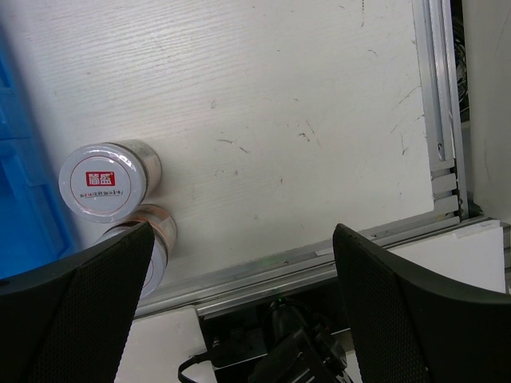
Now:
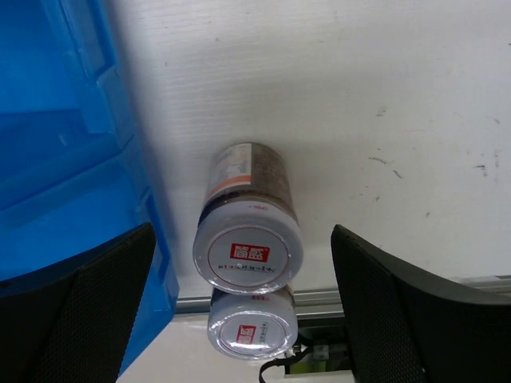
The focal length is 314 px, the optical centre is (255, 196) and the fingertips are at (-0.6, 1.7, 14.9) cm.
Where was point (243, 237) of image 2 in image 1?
[93, 166]
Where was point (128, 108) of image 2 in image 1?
[24, 119]
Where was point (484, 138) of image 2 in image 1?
[293, 113]
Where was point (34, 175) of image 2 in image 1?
out of view
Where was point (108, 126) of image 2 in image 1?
[1, 119]
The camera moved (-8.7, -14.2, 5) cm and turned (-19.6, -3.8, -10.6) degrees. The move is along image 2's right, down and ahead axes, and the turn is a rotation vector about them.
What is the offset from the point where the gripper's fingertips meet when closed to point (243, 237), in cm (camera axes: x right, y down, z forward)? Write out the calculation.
Match in image 1: (93, 166)
Lens distortion: small
Corrected for the turn = (93, 166) rotated by (19.6, 3.8, 10.6) degrees = (121, 21)
Parallax in y = 21 − 237 = -216 px
Pixels from centre = 21 − 196 = -175 px
Depth = (focal length × move down − pixels from centre × move ahead) ÷ parallax = (314 × (-14.2) − (-175) × 5) ÷ (-216) = (-4458.8 − (-875)) ÷ (-216) = -3583.8 ÷ (-216) = 16.6 cm
Right of the camera = (x − centre x) × depth ÷ focal length = (243 − 255) × 16.6 ÷ 314 = -0.6 cm
Down from the camera = (y − centre y) × depth ÷ focal length = (237 − 196) × 16.6 ÷ 314 = 2.2 cm
From the fingertips = (right, down, depth) − fingertips = (-0.6, 2.2, 16.6) − (-0.6, 1.7, 14.9) = (0.0, 0.5, 1.7) cm
Between the fingers? maybe
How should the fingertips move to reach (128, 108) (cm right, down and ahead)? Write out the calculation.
Match in image 1: (24, 119)
Lens distortion: small
Corrected for the turn = (24, 119) rotated by (19.6, 3.8, 10.6) degrees = (47, -52)
Parallax in y = -52 − 108 = -160 px
Pixels from centre = -52 − 196 = -248 px
Depth = (focal length × move down − pixels from centre × move ahead) ÷ parallax = (314 × (-14.2) − (-248) × 5) ÷ (-160) = (-4458.8 − (-1240)) ÷ (-160) = -3218.8 ÷ (-160) = 20.1 cm
Right of the camera = (x − centre x) × depth ÷ focal length = (128 − 255) × 20.1 ÷ 314 = -8.1 cm
Down from the camera = (y − centre y) × depth ÷ focal length = (108 − 196) × 20.1 ÷ 314 = -5.6 cm
From the fingertips = (right, down, depth) − fingertips = (-8.1, -5.6, 20.1) − (-0.6, 1.7, 14.9) = (-7.5, -7.3, 5.2) cm
Between the fingers? no
